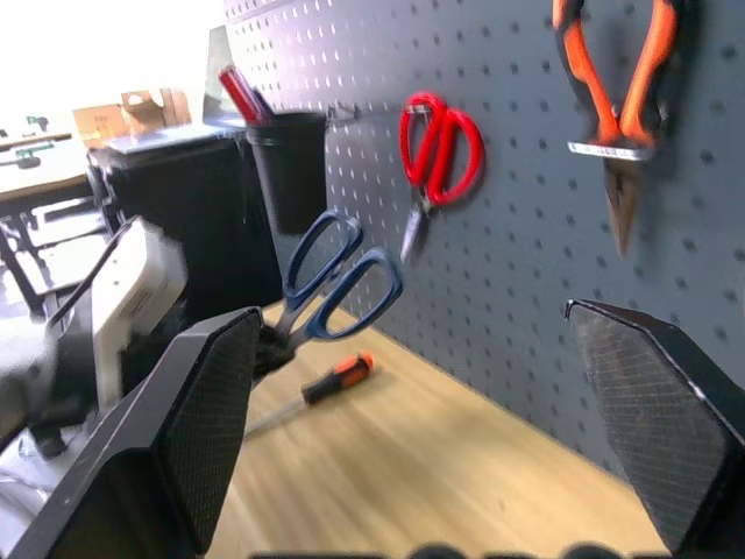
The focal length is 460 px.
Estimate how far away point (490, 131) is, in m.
0.332
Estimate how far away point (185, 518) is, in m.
0.069
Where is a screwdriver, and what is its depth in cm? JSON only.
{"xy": [353, 369], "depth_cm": 49.2}
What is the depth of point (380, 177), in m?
0.459
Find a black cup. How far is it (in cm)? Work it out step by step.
Position in the image: (275, 144)
Opposite edges: (259, 173), (325, 172)
Apparent size = √((325 − 259)² + (173 − 172)²) = 66 px
Actual size ≈ 6.7 cm
Distance = focal length × actual size ÷ apparent size = 460 × 6.7 ÷ 66 = 46.7 cm
